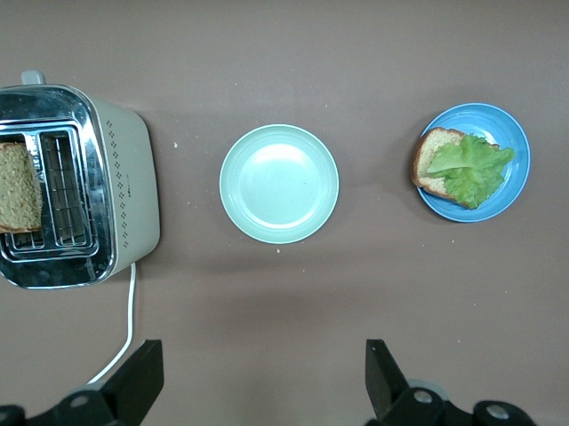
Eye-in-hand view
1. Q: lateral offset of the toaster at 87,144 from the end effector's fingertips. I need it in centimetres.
22.7 cm to the left
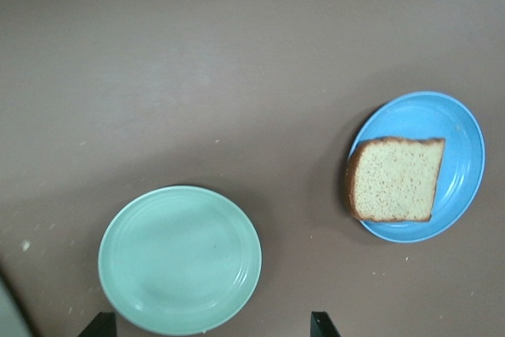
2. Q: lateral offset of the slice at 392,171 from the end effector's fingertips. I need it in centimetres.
20.3 cm to the right
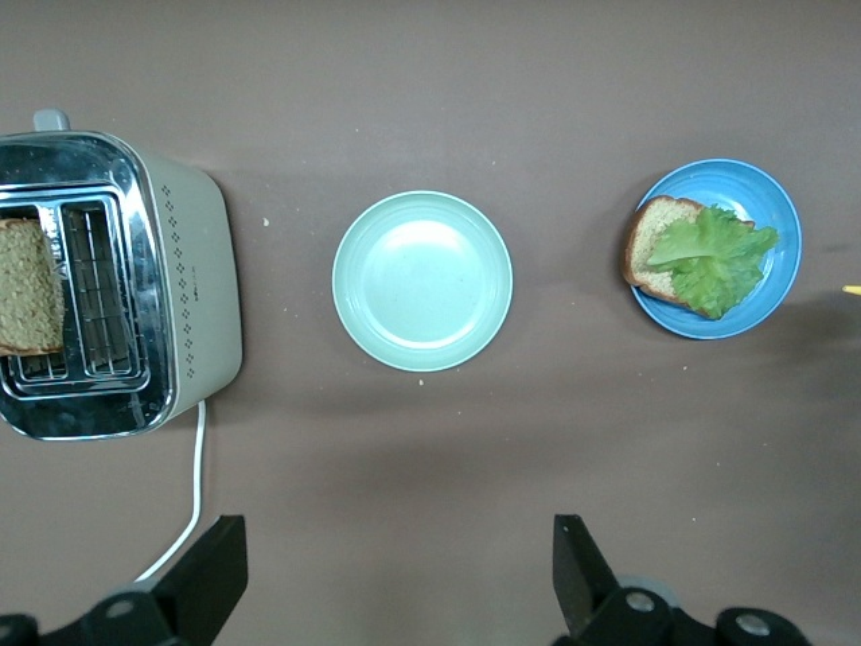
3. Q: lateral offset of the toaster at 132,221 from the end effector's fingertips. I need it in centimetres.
22.7 cm to the left
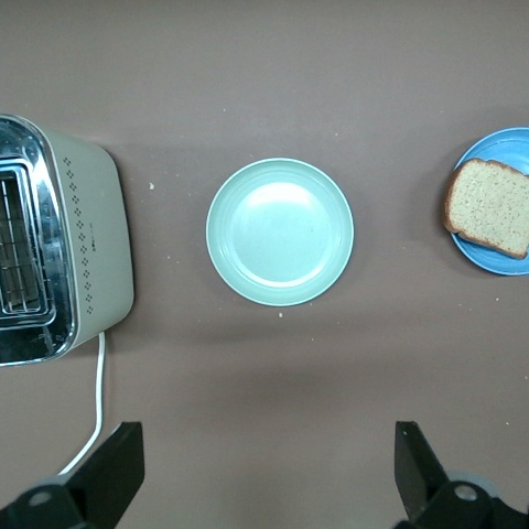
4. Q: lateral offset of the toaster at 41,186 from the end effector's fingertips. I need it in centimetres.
23.7 cm to the left
